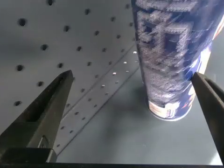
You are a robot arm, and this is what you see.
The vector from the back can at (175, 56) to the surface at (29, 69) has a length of eleven centimetres.
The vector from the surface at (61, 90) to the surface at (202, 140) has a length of nineteen centimetres.
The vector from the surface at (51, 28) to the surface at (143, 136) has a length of seventeen centimetres.
